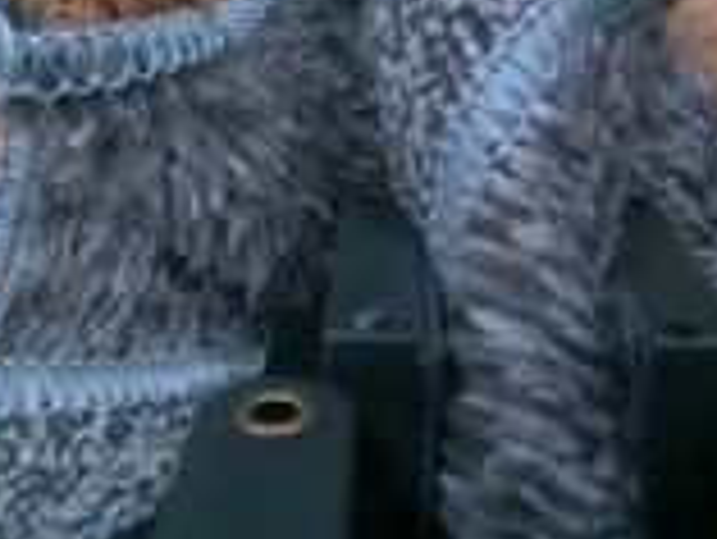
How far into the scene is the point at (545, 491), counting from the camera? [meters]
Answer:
0.077 m.
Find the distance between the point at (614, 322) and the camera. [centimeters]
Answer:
8.3 cm.
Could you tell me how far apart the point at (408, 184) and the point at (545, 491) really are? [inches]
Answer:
1.2 in.
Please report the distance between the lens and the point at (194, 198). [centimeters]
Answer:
10.9 cm.
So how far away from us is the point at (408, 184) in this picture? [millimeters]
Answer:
91 mm.
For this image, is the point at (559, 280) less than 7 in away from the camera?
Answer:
Yes.
